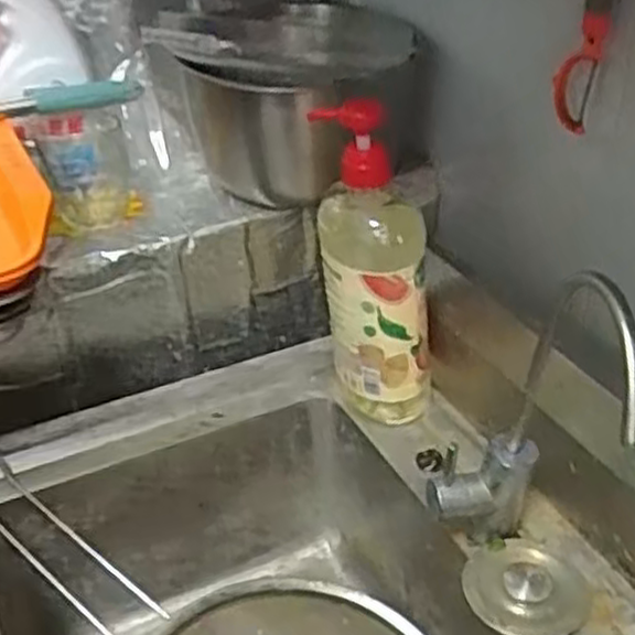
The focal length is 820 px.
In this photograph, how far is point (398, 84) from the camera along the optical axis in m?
0.81

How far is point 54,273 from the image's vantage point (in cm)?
80.5

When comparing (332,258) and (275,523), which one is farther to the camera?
(275,523)

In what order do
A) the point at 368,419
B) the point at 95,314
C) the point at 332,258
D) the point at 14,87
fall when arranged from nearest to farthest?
the point at 332,258 < the point at 368,419 < the point at 95,314 < the point at 14,87

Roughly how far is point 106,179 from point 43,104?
4.56 inches

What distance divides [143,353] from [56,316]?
0.10m

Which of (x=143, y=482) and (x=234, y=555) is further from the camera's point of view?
(x=234, y=555)

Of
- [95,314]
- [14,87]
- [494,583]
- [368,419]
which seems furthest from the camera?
[14,87]

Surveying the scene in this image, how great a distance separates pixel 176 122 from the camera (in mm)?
1080

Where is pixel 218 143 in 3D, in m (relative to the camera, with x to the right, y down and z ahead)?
(-0.124, -0.219, 1.062)

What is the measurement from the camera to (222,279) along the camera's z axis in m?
0.88

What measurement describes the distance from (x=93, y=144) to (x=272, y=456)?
1.202 ft

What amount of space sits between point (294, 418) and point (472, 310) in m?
0.20

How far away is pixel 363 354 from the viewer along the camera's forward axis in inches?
27.86

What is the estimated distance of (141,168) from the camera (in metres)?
0.97

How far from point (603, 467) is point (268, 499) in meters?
0.39

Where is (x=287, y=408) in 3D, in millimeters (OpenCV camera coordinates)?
(-29, 87, 791)

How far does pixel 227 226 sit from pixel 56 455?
0.29 metres

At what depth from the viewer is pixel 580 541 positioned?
0.63m

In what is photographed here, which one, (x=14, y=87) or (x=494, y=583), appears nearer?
(x=494, y=583)

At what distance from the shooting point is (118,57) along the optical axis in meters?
0.99

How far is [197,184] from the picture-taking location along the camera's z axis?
99.6 cm

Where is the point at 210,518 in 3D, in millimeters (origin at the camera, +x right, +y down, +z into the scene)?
(-108, 203, 830)
